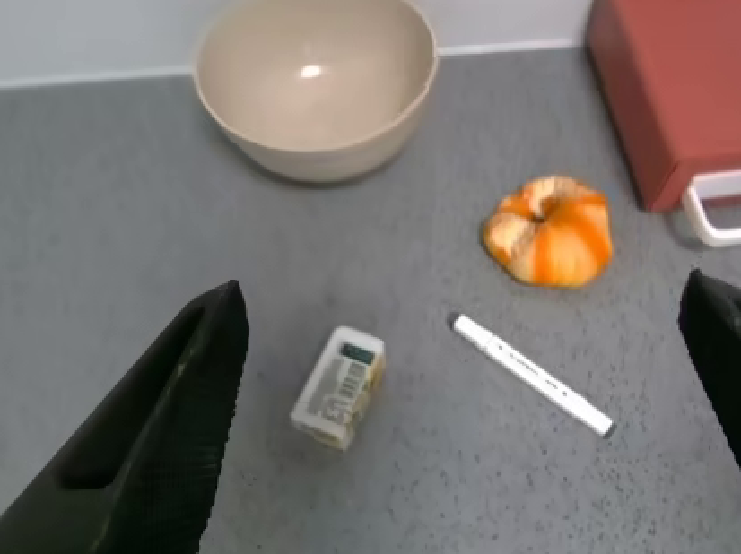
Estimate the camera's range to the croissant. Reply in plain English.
It's 46.5cm away.
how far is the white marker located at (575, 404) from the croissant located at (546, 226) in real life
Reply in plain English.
Best guess: 14.2cm.
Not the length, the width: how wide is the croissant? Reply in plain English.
10.0cm, roughly.
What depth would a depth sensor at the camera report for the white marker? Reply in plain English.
The camera is 43.7cm from the white marker.
